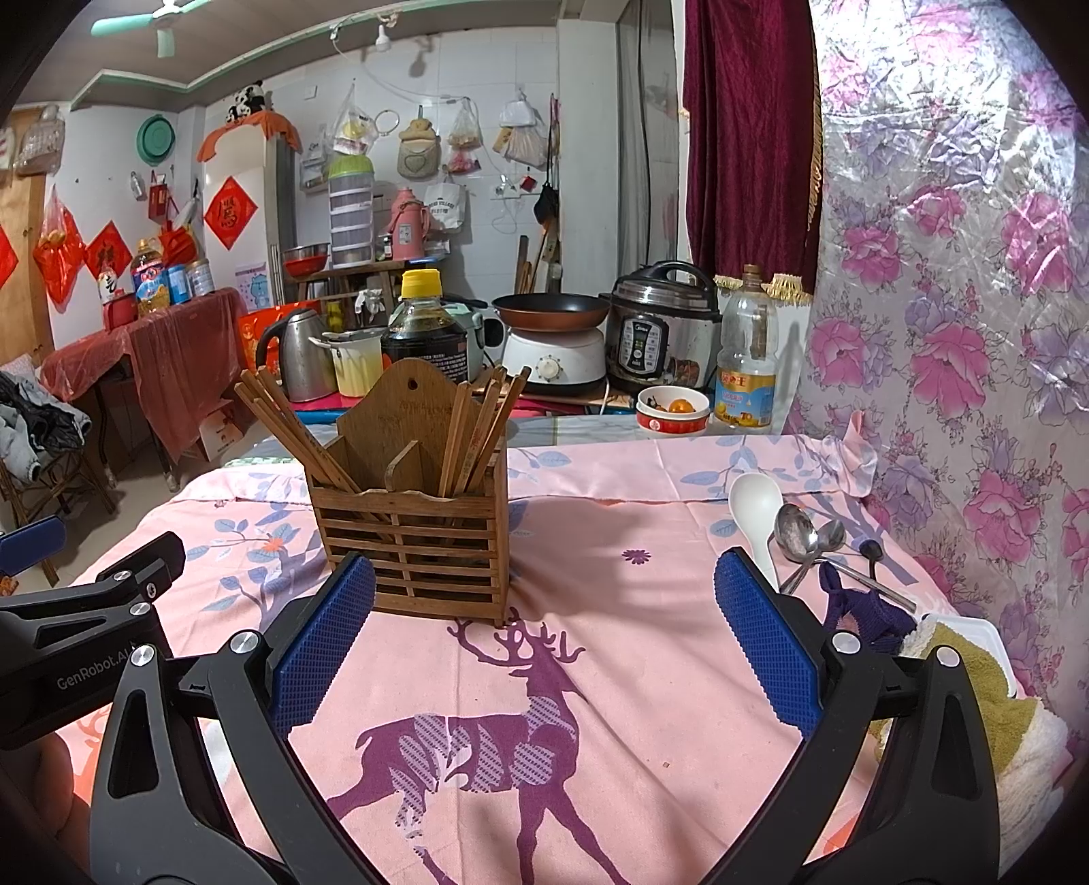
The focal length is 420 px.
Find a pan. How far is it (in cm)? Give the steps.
Location: (569, 320)
Opposite edges: (497, 312), (608, 312)
Span in the image = 608 − 497 = 111 px
Physical span ≈ 22.3 cm
Depth = focal length × physical span ÷ span in the image = 420 × 22.3 ÷ 111 = 84.4 cm
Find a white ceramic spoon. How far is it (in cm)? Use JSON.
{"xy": [754, 495], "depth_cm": 43.0}
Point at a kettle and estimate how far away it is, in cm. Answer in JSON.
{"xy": [307, 376], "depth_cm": 90.1}
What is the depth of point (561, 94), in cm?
165.1
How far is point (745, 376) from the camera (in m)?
0.623
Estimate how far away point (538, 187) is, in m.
2.029
